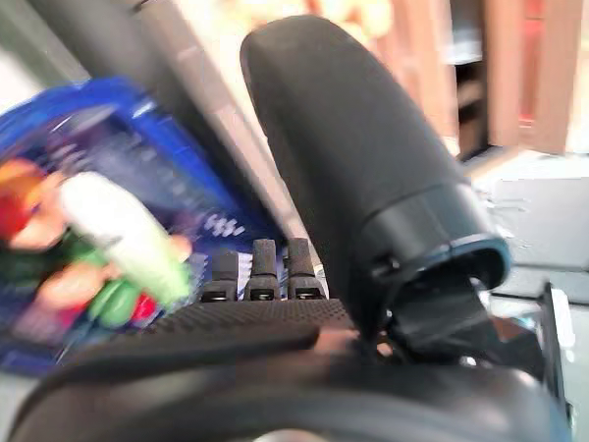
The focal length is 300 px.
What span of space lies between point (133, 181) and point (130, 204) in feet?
0.13

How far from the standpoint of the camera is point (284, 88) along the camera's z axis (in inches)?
2.91

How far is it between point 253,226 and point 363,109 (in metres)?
0.51

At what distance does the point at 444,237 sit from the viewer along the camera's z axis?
52 millimetres

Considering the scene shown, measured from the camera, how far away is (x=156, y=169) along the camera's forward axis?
0.47m

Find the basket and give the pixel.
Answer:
[133,106]

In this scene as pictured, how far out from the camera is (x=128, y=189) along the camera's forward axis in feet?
1.73

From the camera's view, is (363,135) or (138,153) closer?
(363,135)

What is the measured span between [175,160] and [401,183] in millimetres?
439

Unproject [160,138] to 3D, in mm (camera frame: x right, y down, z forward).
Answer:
(-180, -112, 400)

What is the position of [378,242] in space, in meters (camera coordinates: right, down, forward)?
(0.016, 0.004, 0.055)

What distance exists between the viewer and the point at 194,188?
49.5 centimetres

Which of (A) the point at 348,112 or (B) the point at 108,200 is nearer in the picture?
(A) the point at 348,112

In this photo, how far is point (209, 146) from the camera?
452 mm

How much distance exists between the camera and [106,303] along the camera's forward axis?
0.51m

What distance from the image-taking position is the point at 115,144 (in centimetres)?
43.3

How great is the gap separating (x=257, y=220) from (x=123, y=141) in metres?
0.25
